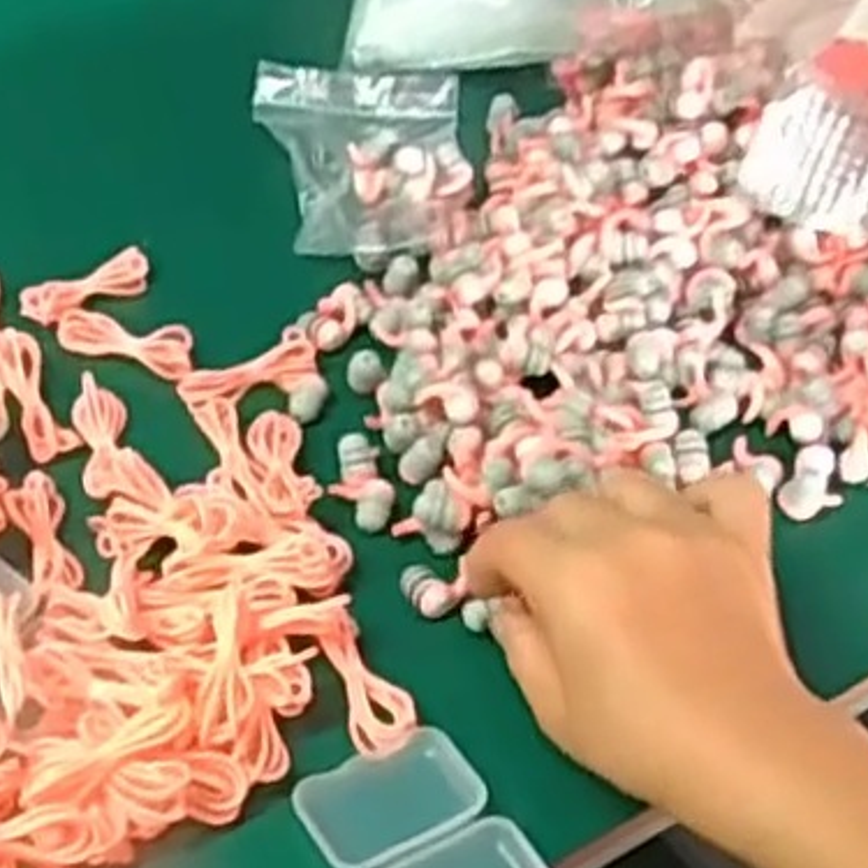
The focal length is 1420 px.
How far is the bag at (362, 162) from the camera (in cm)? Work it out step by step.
Opposite edges: (251, 116), (458, 116)
Physical size ≈ 9.3 cm
Size in the image = 458 - 251 = 207 px
Distance = focal length × physical size / size in the image = 1420 × 9.3 / 207 = 63.8 cm
